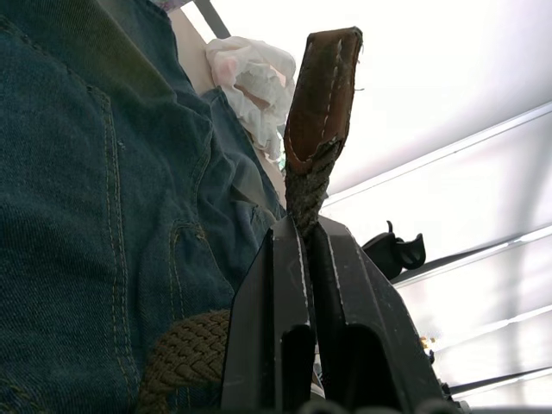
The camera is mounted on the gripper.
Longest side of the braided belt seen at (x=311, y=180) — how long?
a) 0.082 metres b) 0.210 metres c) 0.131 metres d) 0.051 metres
d)
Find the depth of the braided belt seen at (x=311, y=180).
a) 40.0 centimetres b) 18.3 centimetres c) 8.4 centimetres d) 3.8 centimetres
c)
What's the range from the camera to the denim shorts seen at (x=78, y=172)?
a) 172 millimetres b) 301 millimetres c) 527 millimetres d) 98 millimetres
a)
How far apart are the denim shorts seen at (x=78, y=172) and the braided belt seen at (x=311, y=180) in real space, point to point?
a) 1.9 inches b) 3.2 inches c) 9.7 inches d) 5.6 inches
d)
